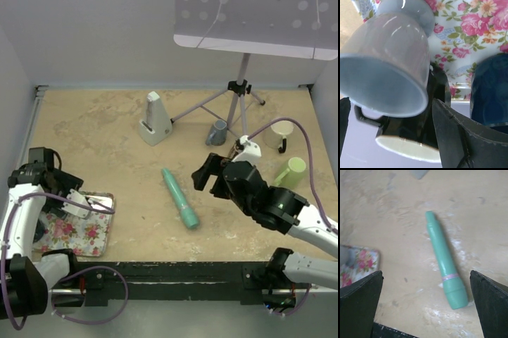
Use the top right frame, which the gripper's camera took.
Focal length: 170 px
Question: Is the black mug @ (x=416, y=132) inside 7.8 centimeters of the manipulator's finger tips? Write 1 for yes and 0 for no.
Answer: 1

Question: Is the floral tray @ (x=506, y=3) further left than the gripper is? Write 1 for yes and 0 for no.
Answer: 0

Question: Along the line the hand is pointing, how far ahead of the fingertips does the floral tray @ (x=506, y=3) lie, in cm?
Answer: roughly 6.6 centimeters

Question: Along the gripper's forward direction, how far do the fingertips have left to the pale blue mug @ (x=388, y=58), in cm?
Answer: roughly 1.0 centimeters

